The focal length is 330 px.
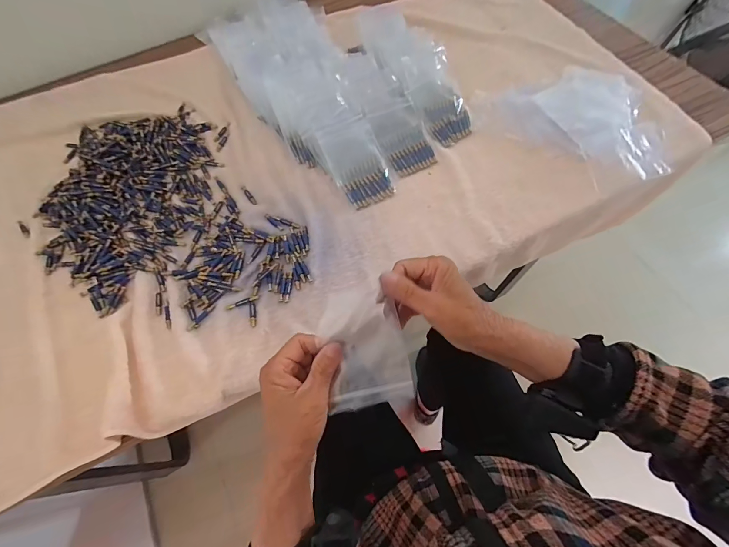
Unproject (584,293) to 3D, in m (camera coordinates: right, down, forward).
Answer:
(0.713, 0.066, 1.072)

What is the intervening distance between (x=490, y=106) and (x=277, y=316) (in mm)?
446

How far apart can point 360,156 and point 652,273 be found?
1.36 meters

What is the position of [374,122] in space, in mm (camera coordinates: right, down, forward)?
(15, -222, 486)

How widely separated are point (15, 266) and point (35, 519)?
1.924 ft

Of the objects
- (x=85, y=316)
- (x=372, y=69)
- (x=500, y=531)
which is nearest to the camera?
(x=500, y=531)

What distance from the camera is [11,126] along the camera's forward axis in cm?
53.9

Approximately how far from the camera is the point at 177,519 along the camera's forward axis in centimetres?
94.3

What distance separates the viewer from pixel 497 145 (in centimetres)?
48.9

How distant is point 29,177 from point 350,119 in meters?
0.50

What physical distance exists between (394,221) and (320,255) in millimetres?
111

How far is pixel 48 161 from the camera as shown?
0.52m

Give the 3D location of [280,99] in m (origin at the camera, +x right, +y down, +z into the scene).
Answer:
(-0.120, -0.248, 0.472)

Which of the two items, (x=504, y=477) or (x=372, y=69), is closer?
(x=504, y=477)

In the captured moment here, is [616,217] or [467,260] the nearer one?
[467,260]

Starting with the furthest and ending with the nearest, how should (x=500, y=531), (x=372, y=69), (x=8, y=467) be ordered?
(x=372, y=69) → (x=8, y=467) → (x=500, y=531)

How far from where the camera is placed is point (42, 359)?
0.38 meters

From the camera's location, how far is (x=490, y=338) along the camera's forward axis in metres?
0.29

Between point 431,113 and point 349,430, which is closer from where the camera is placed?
point 431,113

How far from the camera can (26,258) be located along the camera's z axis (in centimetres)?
44.9

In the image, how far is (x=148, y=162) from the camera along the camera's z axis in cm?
50.4

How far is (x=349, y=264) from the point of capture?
16.74 inches

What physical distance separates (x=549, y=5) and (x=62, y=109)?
2.980ft
